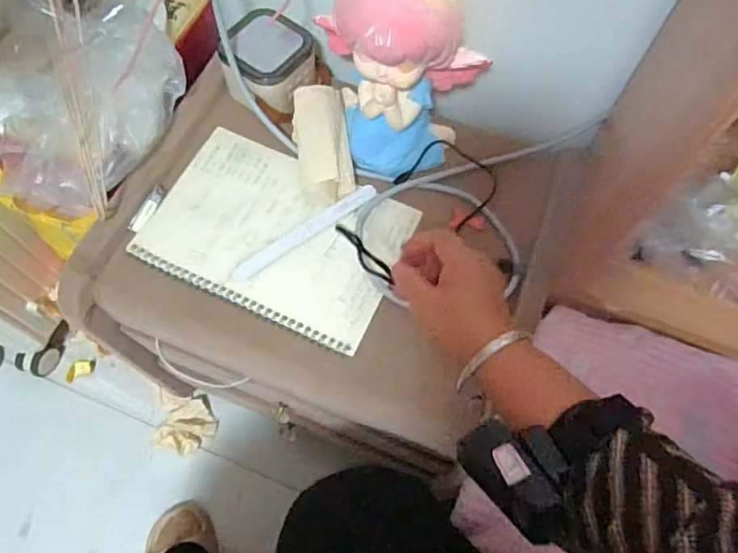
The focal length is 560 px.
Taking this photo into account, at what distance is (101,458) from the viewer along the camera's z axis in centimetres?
90.8

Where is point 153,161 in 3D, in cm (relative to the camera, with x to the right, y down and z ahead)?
(-22.4, -12.0, 58.5)

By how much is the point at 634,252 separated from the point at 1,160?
62.0 cm

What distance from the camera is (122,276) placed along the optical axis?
0.553 meters

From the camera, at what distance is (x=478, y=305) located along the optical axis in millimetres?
410

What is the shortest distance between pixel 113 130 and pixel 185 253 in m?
0.142

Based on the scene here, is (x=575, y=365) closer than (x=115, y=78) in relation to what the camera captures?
Yes

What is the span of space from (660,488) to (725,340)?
0.288 meters

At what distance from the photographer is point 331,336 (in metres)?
0.535

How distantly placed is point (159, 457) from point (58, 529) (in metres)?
0.175

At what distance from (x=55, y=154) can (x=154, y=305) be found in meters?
0.174

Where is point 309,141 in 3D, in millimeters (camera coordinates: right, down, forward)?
(-61, -140, 577)

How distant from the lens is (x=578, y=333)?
49.5 cm

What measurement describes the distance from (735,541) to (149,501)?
32.16 inches

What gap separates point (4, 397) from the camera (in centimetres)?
91.7

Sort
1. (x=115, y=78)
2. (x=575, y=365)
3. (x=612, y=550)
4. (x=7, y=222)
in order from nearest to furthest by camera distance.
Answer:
(x=612, y=550) < (x=575, y=365) < (x=115, y=78) < (x=7, y=222)

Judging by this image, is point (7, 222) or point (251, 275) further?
point (7, 222)

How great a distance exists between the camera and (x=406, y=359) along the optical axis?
529 mm

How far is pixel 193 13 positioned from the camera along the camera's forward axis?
25.43 inches

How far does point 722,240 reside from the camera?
511 millimetres

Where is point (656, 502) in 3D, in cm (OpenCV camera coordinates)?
(14.8, 11.6, 29.3)

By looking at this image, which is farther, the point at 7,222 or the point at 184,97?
the point at 7,222

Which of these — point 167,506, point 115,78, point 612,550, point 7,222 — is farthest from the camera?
point 167,506
